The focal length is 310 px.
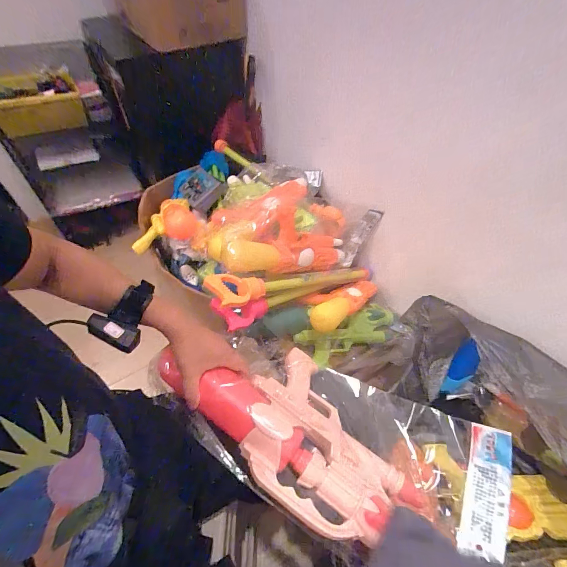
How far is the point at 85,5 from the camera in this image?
100.5cm

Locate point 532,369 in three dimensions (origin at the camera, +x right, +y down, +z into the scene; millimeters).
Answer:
(471, 163, 588)

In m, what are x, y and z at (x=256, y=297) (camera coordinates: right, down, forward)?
(-0.061, 0.031, 0.694)

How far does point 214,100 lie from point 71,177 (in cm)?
69.1

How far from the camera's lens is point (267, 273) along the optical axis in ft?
2.426

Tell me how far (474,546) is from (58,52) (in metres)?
1.698

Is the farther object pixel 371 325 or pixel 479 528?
pixel 371 325

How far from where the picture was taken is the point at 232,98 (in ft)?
3.613

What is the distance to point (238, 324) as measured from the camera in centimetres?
68.5

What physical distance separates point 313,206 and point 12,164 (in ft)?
3.611

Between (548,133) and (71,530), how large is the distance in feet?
2.687

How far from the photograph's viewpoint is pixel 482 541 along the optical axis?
40.5cm

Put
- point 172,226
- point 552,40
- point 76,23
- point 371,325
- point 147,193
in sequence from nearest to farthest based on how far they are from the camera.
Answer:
1. point 552,40
2. point 172,226
3. point 371,325
4. point 76,23
5. point 147,193

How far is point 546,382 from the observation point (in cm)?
57.1

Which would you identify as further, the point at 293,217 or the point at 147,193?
the point at 147,193

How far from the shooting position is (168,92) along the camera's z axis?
1158 mm

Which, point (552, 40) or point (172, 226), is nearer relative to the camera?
point (552, 40)

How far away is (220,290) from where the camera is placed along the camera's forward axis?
0.661 meters

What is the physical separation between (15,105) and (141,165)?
0.422m

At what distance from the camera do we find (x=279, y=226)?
0.755 meters

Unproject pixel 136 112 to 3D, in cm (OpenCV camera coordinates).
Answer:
(-57.6, -66.8, 121.3)

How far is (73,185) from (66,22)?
55.5 centimetres

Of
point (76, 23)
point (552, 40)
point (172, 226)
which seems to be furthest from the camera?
point (76, 23)
